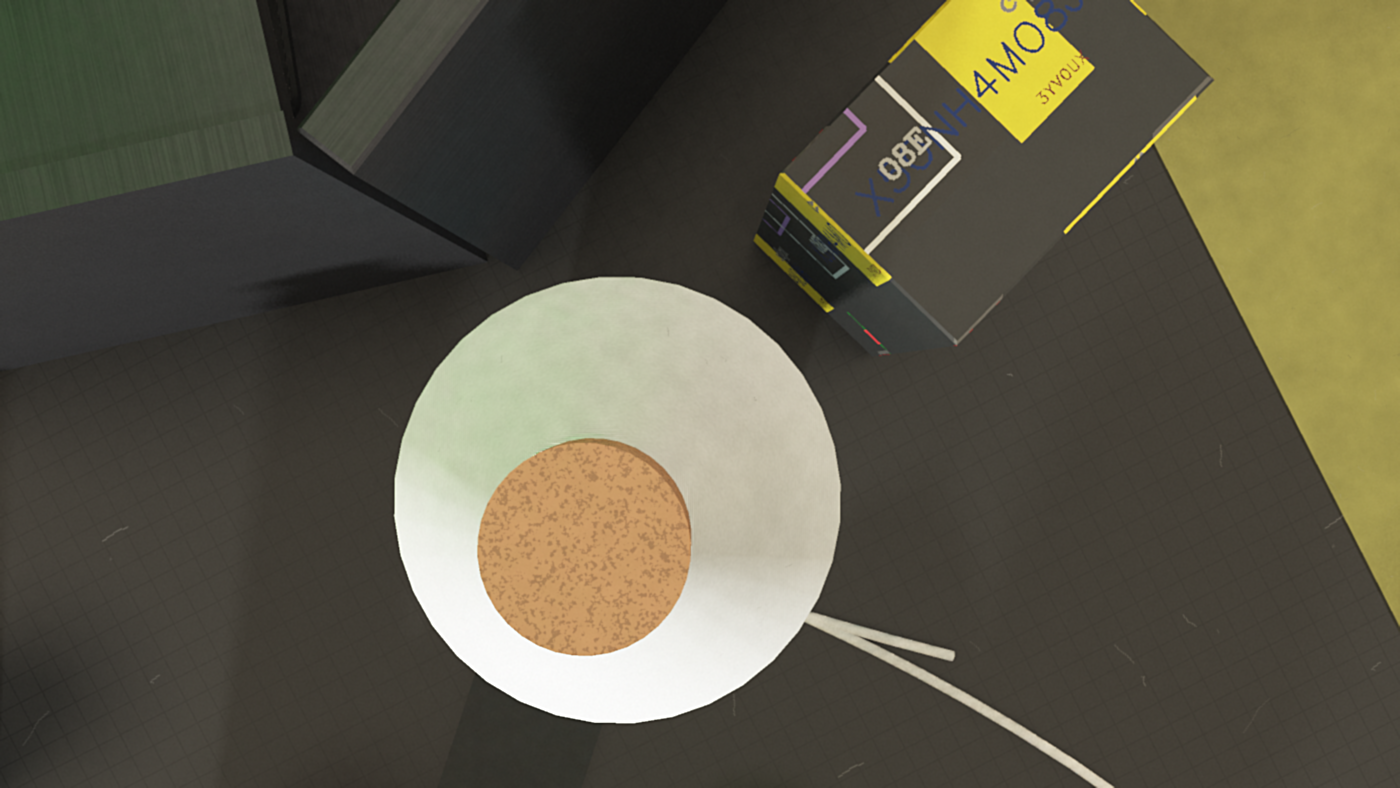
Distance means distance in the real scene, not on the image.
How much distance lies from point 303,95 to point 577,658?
32.4 cm

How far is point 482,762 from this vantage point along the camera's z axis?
0.502 meters

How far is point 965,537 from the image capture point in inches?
19.86

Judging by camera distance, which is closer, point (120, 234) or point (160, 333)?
point (120, 234)

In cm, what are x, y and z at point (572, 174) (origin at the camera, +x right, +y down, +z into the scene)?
(-4.3, -7.4, 46.5)

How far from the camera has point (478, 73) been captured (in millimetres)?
290

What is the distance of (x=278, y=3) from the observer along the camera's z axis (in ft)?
1.594

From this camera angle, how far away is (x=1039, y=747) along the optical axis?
0.502m

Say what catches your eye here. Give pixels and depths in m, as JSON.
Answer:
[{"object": "bottle", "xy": [617, 499], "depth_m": 0.193}]

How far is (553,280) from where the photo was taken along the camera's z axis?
1.652 feet

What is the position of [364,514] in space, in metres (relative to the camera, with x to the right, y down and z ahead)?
(-0.123, 0.044, 0.504)

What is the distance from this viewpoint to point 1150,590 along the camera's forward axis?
50.5 cm

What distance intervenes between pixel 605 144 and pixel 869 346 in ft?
0.382

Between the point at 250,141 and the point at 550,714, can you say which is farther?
the point at 550,714

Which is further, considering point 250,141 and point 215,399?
point 215,399

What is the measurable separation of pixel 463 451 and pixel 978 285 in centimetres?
15.0

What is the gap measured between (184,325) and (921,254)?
28.2 cm

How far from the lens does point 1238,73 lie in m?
1.377
